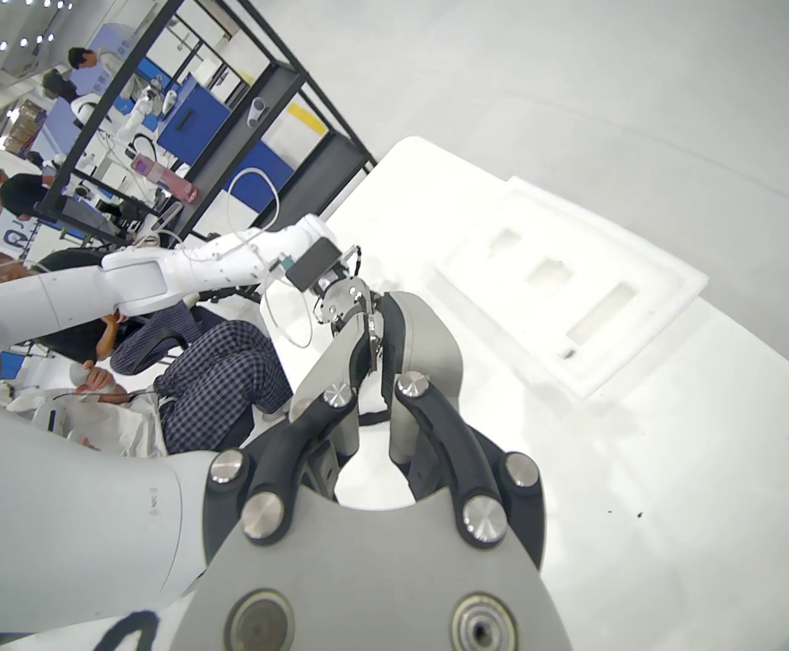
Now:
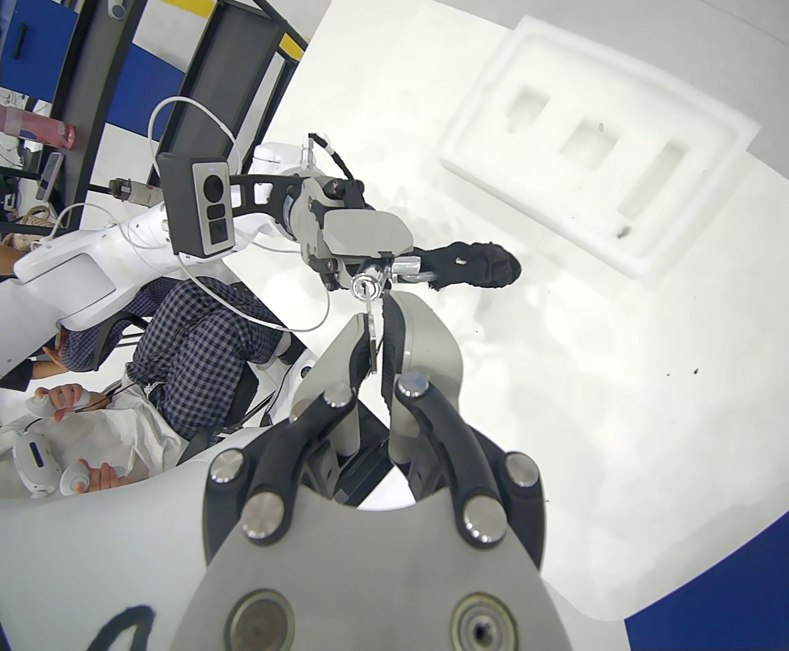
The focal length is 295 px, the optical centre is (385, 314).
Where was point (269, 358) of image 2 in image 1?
[274, 410]
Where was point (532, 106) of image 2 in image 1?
[511, 243]
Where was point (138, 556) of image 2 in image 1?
[77, 506]
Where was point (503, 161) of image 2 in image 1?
[479, 277]
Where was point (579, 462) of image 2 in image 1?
hidden
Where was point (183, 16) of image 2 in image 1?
[308, 132]
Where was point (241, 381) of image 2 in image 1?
[239, 420]
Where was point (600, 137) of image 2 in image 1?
[559, 272]
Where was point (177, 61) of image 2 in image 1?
[293, 162]
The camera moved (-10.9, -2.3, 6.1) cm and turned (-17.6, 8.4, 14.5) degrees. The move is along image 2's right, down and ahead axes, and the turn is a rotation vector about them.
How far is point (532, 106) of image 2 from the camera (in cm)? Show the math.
Same point in image 1: (511, 243)
Lens distortion: too large to triangulate
Estimated depth ≈ 35.9 cm
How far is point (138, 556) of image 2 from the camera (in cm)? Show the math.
Same point in image 1: (77, 506)
Lens distortion: too large to triangulate
Estimated depth ≈ 26.9 cm
